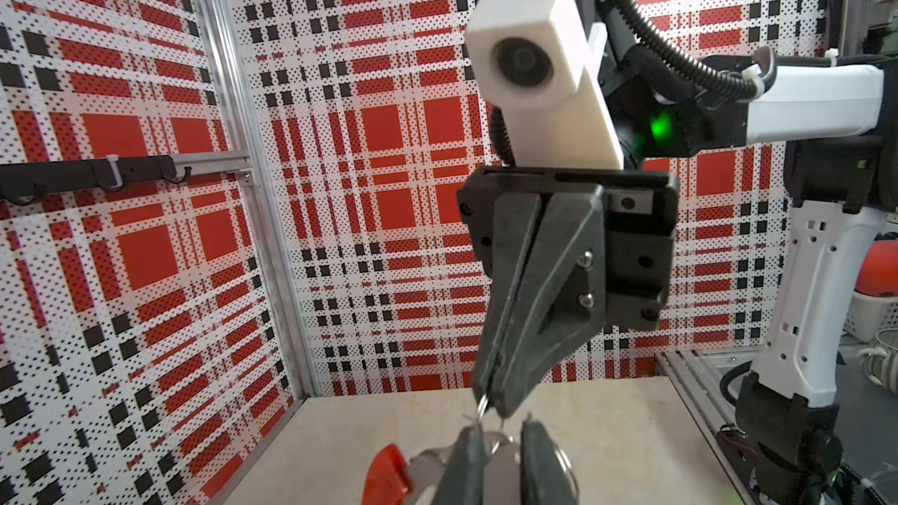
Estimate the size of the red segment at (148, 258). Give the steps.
Physical span ≈ 6.9 cm
Opposite edges: (141, 230), (155, 281)
Apparent span = √((155 - 141)² + (281 - 230)²) = 53 px
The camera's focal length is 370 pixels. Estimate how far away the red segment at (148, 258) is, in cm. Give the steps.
Distance from the camera = focal length × physical span / apparent span = 370 × 6.9 / 53 = 48.2 cm
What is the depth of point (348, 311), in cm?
76.0
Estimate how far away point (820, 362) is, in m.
0.37
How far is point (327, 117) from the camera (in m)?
0.67
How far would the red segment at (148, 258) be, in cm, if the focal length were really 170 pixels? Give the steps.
Distance from the camera = focal length × physical span / apparent span = 170 × 6.9 / 53 = 22.1 cm
